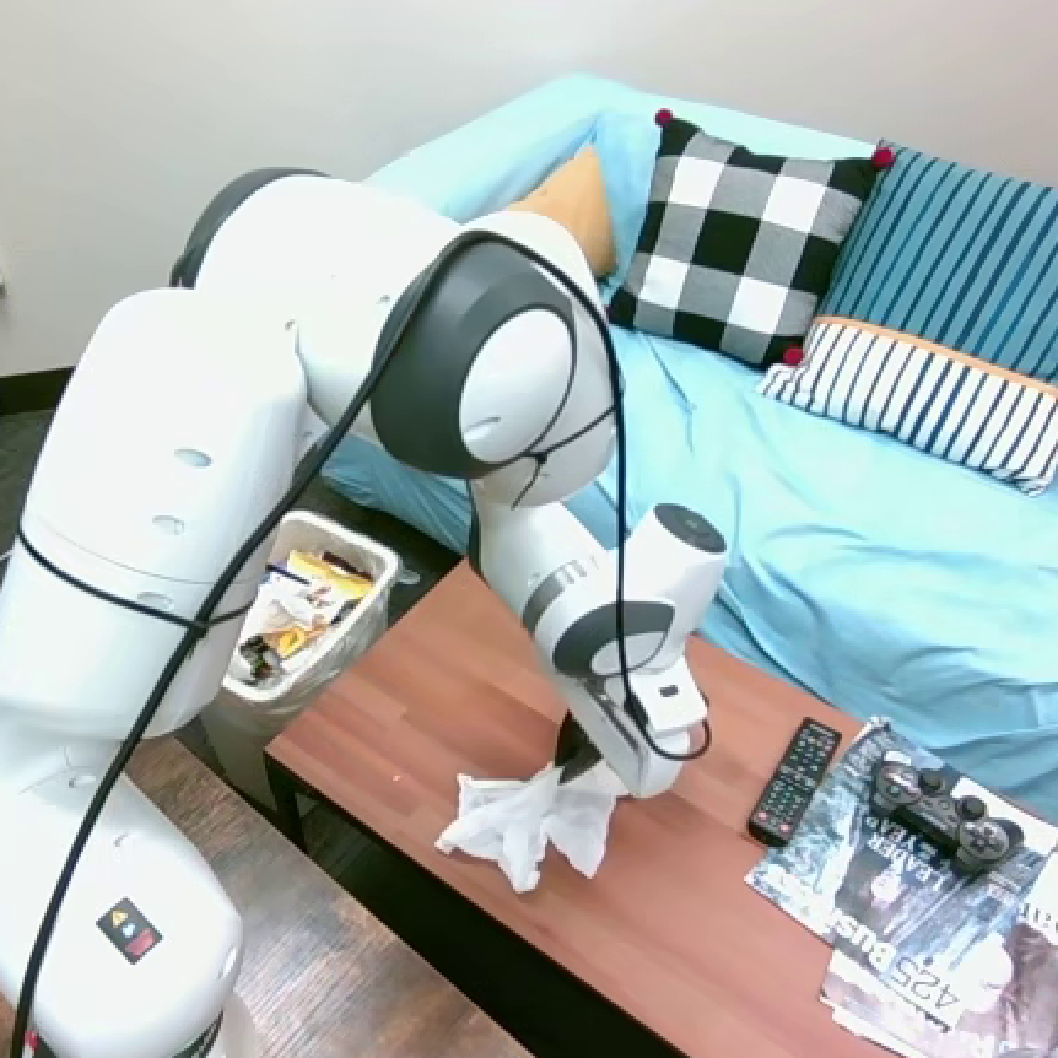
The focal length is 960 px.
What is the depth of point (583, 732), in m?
0.970
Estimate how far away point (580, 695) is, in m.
0.941
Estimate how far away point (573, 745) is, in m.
0.978
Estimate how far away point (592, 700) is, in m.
0.924
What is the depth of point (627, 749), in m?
0.888
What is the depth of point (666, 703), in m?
0.842
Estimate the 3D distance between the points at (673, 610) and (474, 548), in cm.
17.4
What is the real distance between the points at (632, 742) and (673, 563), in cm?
19.8
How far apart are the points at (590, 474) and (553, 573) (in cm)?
19.8
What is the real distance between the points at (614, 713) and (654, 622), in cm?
16.7
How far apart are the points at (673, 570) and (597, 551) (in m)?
0.062
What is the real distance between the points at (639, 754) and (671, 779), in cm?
4.0
